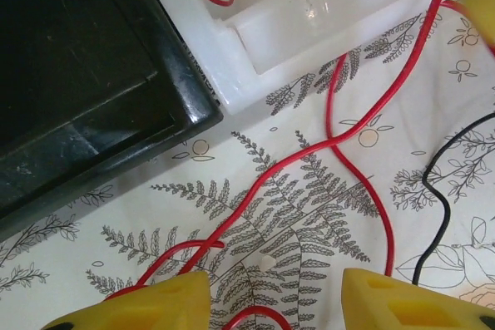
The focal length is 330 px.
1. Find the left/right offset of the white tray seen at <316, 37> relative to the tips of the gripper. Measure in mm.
Right 14 mm.
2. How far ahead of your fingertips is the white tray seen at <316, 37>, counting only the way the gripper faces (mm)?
Roughly 50 mm.
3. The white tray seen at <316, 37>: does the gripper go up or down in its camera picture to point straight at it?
Up.
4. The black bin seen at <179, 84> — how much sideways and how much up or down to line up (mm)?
Left 31 mm and up 51 mm.
